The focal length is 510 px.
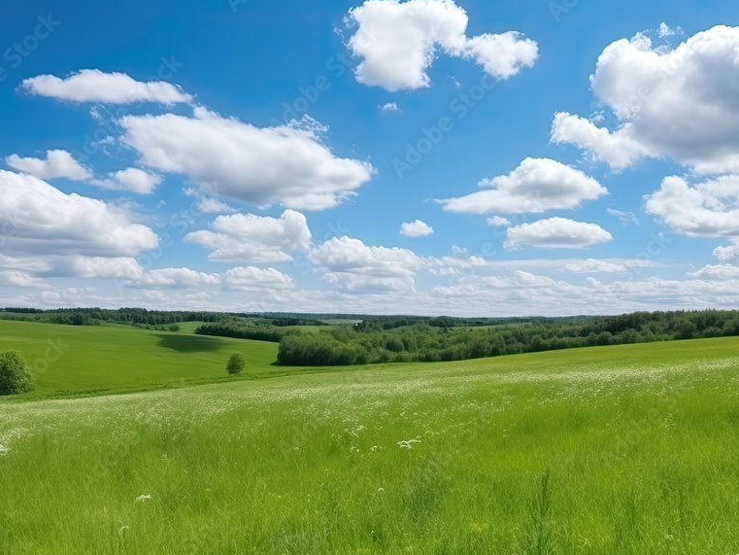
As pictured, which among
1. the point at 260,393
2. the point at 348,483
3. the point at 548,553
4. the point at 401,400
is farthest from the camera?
the point at 260,393

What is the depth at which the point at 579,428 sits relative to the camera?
1072 centimetres

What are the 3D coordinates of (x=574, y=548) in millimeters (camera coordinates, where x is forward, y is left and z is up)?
(5445, -2217, -2936)

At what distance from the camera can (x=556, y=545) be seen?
17.8ft

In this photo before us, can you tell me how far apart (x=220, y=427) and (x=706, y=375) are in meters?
15.6

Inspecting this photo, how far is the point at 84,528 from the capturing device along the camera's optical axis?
7007mm

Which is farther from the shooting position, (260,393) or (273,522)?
(260,393)

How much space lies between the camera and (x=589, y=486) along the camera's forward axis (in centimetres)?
696

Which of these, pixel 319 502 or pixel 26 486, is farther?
pixel 26 486

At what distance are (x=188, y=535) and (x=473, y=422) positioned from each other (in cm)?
713

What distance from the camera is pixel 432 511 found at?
22.3 feet

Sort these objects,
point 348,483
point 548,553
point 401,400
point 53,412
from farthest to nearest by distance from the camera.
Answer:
point 53,412
point 401,400
point 348,483
point 548,553

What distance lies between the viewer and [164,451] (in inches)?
443

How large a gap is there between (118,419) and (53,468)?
7959mm

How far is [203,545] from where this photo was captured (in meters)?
6.23

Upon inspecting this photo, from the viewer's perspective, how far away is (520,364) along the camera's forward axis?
5078cm

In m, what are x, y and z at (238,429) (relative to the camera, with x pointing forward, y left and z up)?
(13.31, 3.39, -3.96)

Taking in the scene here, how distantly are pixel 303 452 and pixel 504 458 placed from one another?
409 centimetres

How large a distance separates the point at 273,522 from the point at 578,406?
340 inches

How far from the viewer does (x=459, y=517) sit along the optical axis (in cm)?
642

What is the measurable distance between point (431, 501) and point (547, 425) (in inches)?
196

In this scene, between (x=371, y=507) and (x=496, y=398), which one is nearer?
(x=371, y=507)

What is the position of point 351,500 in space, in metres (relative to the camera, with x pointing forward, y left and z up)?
(7.25, 0.26, -3.18)
